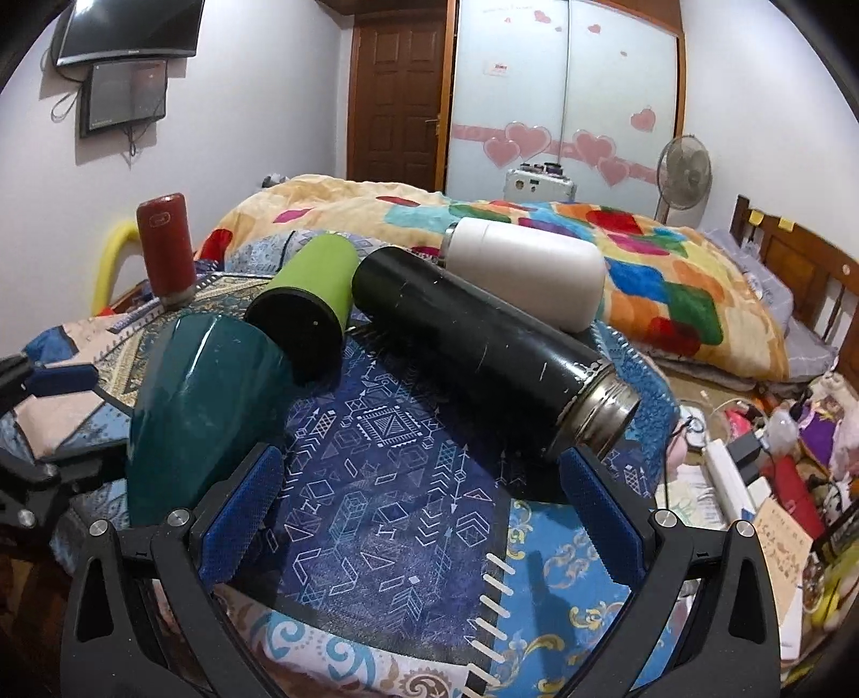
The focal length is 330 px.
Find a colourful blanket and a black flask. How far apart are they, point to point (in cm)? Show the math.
Colourful blanket: pixel (645, 269), depth ≈ 60.6 cm
Black flask: pixel (483, 355), depth ≈ 15.7 cm
Gap in the image plane ≈ 51.4 cm
Depth gap = 60.6 − 15.7 = 44.9 cm
Distance = √(gap in the image plane² + depth gap²) = √(51.4² + 44.9²) = 68.2 cm
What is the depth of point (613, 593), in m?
0.098
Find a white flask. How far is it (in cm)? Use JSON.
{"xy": [526, 274], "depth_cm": 24.4}
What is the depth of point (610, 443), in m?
0.120
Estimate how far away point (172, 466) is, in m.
0.080
